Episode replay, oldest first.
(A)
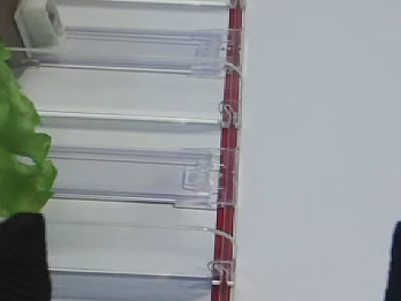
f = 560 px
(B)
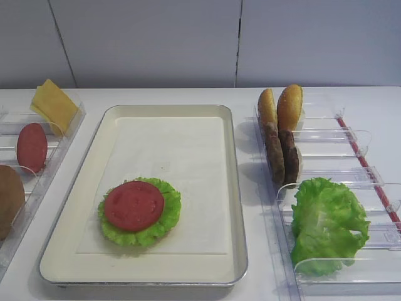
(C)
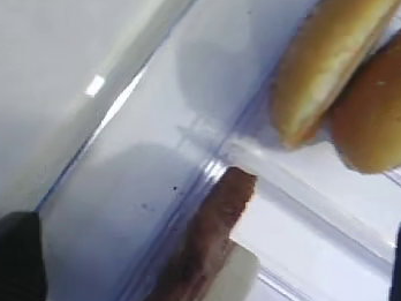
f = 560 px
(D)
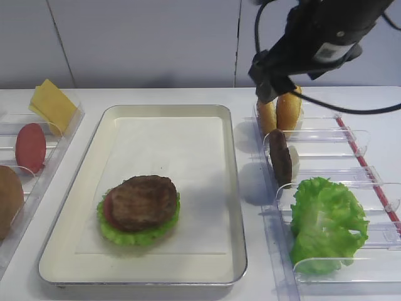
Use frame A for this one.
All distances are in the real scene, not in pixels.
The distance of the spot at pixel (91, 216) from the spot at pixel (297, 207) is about 12 centimeters.
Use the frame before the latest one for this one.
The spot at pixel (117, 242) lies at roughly 28 centimeters from the camera.
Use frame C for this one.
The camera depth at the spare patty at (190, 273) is 19 centimeters.
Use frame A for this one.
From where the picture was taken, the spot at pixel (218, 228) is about 32 centimeters away.
